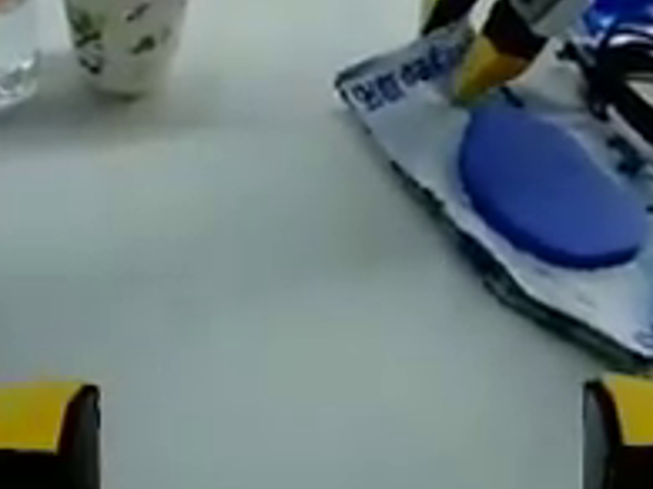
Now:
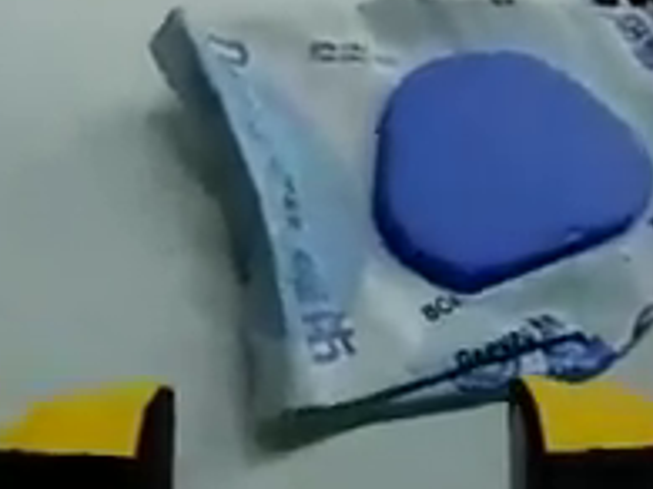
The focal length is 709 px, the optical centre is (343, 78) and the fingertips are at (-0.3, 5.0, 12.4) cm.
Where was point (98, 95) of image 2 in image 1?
[231, 243]
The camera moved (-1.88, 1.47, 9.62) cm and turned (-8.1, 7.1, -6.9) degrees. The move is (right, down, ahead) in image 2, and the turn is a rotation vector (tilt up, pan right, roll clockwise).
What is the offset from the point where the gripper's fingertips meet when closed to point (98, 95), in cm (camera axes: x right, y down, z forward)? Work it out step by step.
Match in image 1: (231, 243)
Lens distortion: too large to triangulate
Depth ≈ 19.1 cm
Right of the camera ≈ -6.9 cm
Down from the camera ≈ 0.5 cm
Offset = (right, down, depth) - fingertips = (-6.9, 0.5, 19.1) - (-0.3, 5.0, 12.4) = (-6.6, -4.5, 6.7) cm
Between the fingers? no
